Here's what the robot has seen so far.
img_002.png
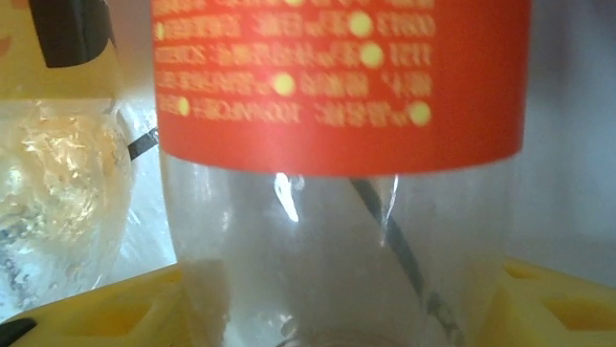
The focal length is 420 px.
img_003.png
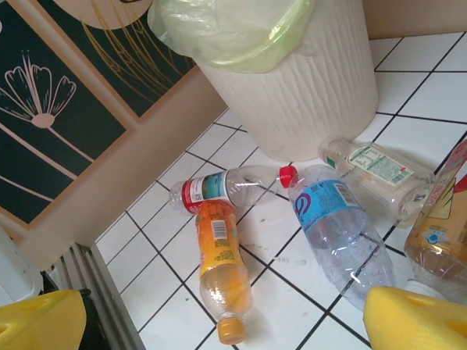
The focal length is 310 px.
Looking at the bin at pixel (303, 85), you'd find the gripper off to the left in this shot.
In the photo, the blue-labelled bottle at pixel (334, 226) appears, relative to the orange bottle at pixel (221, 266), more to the right.
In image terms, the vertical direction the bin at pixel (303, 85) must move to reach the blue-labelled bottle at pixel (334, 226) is down.
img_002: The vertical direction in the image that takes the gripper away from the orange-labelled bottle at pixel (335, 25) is down.
